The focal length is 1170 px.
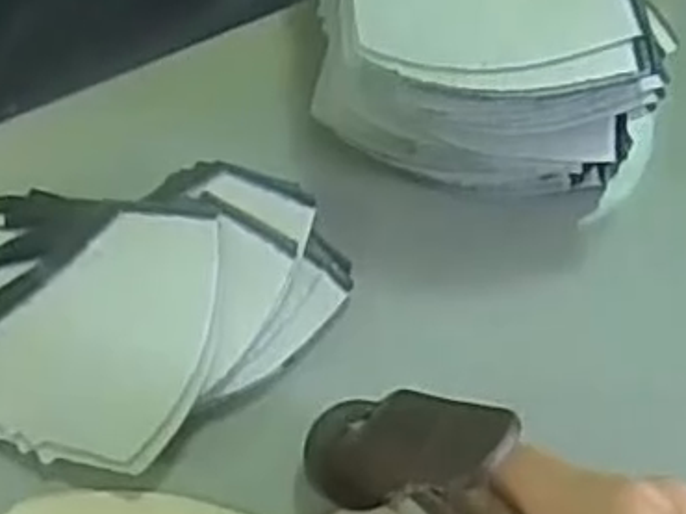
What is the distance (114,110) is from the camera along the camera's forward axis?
0.38m

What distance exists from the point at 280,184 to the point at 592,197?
0.316 ft

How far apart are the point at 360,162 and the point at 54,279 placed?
98 millimetres

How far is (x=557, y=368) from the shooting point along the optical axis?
360 millimetres

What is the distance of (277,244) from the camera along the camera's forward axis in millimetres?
343

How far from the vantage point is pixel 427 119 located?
316mm

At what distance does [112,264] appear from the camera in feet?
1.10

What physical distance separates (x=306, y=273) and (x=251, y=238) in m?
0.02

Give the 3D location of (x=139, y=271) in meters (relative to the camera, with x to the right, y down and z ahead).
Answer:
(-0.057, 0.004, 0.335)

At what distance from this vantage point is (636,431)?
352mm

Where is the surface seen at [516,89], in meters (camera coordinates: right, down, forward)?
(0.044, -0.043, 0.298)

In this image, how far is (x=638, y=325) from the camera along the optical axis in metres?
0.36

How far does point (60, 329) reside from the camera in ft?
1.09

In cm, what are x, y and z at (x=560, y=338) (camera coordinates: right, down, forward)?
(6.7, 2.5, 36.1)

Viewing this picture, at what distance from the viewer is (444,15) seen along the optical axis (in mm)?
303
